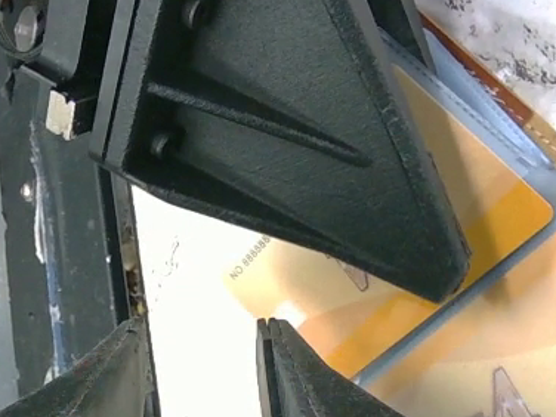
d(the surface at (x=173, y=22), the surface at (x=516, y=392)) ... 12cm
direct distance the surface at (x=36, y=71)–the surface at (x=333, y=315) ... 11cm
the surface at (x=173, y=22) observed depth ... 12cm
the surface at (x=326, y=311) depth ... 18cm
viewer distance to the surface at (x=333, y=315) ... 18cm
